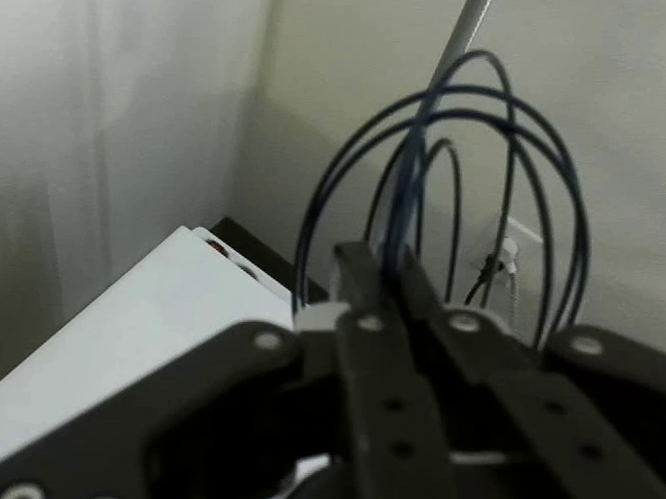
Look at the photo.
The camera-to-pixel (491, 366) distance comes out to 11.8 centimeters.
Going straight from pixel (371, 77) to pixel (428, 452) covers 93.9 centimeters.
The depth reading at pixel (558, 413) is 10.2 centimeters.
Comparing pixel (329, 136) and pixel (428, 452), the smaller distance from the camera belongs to pixel (428, 452).
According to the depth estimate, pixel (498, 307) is 110.4 centimeters from the camera.
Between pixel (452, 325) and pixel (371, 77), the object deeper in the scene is pixel (371, 77).
